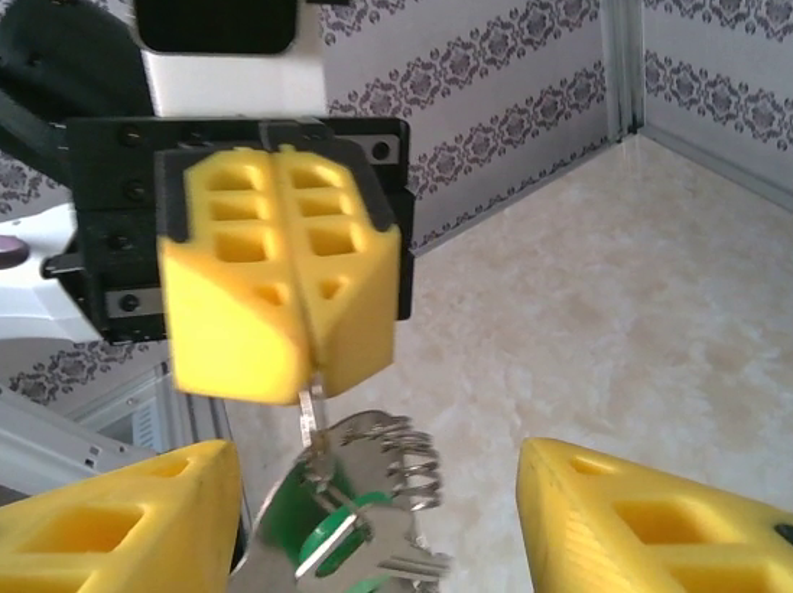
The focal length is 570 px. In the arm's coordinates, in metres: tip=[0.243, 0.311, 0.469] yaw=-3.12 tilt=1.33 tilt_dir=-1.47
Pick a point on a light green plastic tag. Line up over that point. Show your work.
Light green plastic tag: pixel (330, 528)
Spot straight below the gripper: (398, 495)
Offset right in the image ≈ -0.013 m
Offset up in the image ≈ -0.004 m
Image right, in the arm's axes = (cos(yaw), sin(yaw)) = (cos(-3.12), sin(-3.12)) = (-1.000, -0.022)
Image up, in the arm's axes = (-sin(yaw), cos(yaw)) = (0.022, -1.000)
Move = offset right × image right + offset up × image up = -0.013 × (-1.000, -0.022) + (-0.004) × (0.022, -1.000) = (0.013, 0.004) m
New position = tip + move = (0.243, 0.311) + (0.013, 0.004) = (0.256, 0.315) m
Length of the move = √(0.013² + 0.004²) = 0.014 m
Lined up before the move (within 0.02 m)? 0.014 < 0.02, so yes
